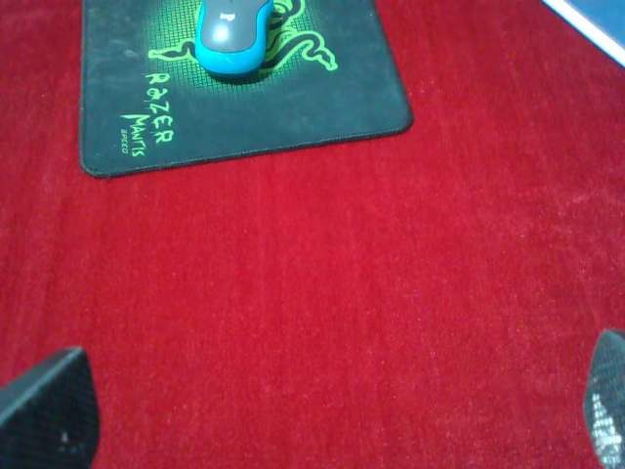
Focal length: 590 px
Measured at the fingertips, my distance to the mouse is 38.3 centimetres.
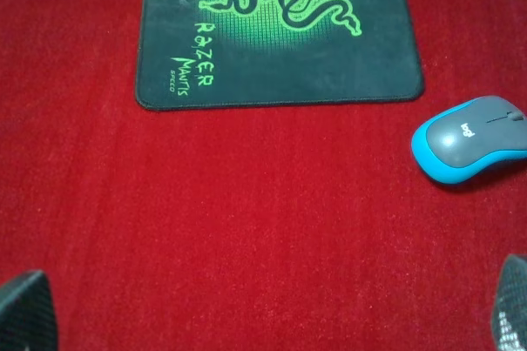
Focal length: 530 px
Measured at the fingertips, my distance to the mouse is 31.6 centimetres.
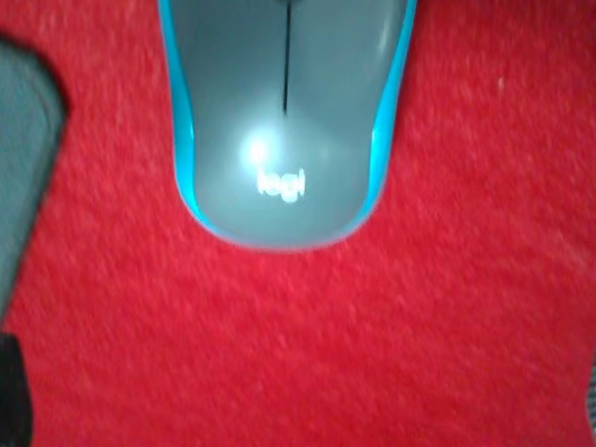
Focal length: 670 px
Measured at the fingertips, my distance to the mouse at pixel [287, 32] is 6.7 centimetres.
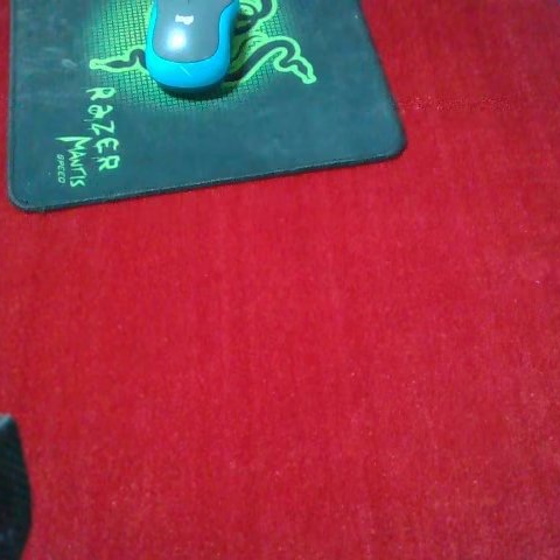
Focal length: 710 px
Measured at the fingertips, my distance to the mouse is 38.3 centimetres.
